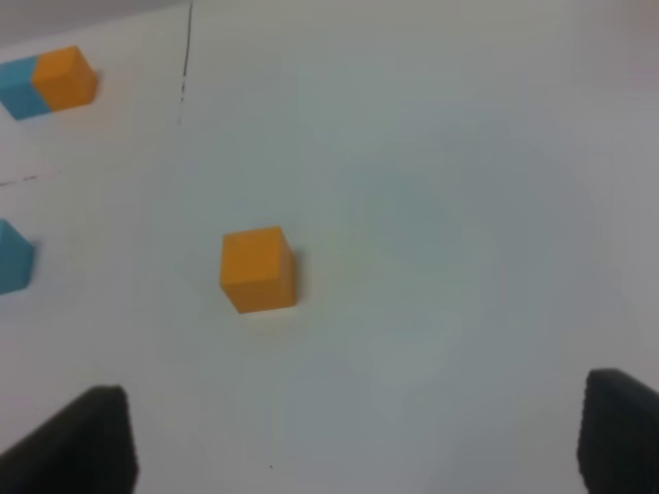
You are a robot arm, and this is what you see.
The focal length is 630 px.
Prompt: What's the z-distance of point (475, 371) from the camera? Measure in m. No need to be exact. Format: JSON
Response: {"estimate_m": 0.33}

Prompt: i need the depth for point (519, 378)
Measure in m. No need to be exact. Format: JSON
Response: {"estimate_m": 0.32}

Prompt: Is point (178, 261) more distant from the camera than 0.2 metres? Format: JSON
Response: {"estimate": true}

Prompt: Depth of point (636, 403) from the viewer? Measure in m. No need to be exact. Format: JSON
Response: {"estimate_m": 0.10}

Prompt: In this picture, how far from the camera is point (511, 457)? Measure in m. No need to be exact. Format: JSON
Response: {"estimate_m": 0.30}

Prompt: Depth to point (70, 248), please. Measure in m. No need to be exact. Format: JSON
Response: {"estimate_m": 0.43}

